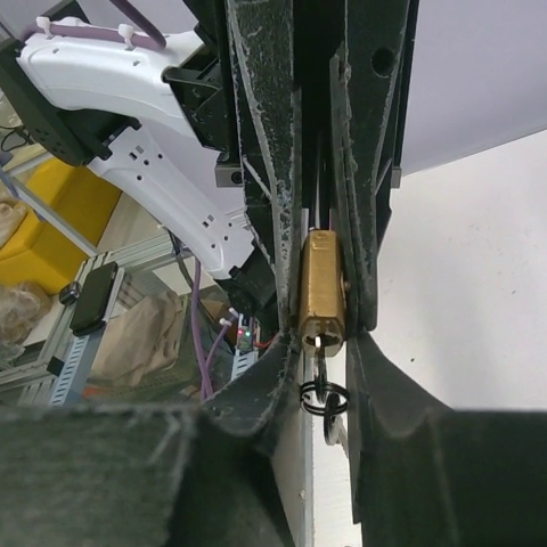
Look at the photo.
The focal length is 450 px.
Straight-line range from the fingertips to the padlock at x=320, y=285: 4 cm.
